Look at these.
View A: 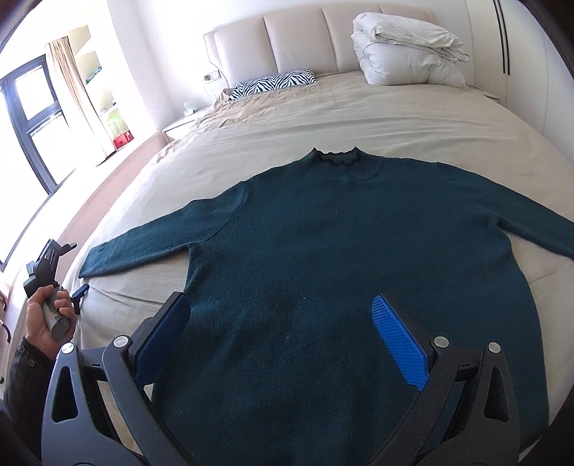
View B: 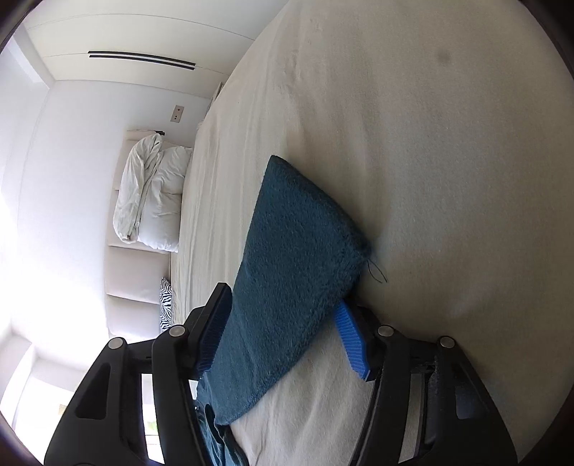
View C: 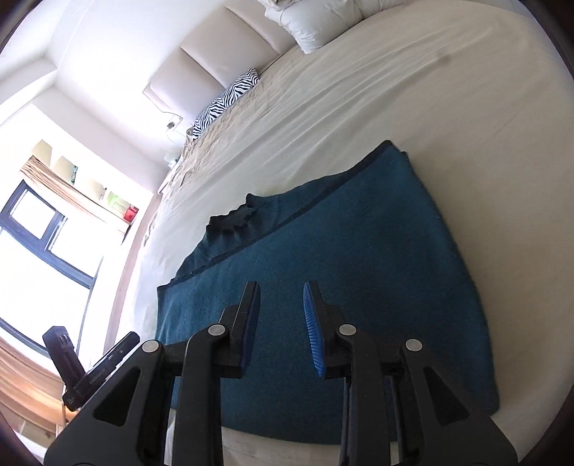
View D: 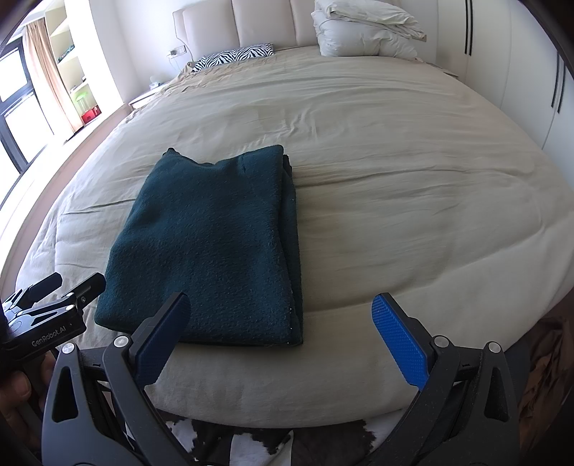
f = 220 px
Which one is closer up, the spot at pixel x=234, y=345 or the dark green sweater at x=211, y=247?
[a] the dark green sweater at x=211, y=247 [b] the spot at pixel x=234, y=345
[b] the spot at pixel x=234, y=345
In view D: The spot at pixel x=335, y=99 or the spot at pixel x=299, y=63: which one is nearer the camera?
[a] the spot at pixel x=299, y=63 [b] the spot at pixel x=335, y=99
[b] the spot at pixel x=335, y=99
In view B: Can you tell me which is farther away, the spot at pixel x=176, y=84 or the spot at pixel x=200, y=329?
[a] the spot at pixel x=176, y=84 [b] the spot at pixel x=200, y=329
[a] the spot at pixel x=176, y=84
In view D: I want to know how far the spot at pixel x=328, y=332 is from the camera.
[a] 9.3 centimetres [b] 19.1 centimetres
[b] 19.1 centimetres
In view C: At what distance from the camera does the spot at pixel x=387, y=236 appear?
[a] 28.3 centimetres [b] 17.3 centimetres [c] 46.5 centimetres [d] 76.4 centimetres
[b] 17.3 centimetres
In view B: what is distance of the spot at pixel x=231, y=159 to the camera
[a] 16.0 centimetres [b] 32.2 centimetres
[b] 32.2 centimetres
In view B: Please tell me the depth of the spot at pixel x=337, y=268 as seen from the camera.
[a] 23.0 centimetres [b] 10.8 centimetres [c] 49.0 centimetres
[b] 10.8 centimetres
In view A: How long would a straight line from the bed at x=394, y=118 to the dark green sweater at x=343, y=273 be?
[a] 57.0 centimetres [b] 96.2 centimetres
[a] 57.0 centimetres
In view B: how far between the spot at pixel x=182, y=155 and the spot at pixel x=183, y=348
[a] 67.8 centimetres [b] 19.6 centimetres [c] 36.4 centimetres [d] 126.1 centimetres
[d] 126.1 centimetres
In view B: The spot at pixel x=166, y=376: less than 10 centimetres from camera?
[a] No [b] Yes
[b] Yes
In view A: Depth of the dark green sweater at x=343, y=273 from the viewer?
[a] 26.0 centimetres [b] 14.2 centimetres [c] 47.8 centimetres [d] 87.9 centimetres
[a] 26.0 centimetres
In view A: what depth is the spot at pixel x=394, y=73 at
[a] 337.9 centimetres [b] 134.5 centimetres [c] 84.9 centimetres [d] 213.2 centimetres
[c] 84.9 centimetres
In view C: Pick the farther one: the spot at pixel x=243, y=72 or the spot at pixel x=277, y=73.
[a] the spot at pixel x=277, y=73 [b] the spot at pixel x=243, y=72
[b] the spot at pixel x=243, y=72
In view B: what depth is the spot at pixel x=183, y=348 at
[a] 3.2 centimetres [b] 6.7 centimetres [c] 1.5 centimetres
[b] 6.7 centimetres
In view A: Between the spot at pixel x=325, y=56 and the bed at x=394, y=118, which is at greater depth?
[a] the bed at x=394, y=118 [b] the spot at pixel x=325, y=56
[b] the spot at pixel x=325, y=56
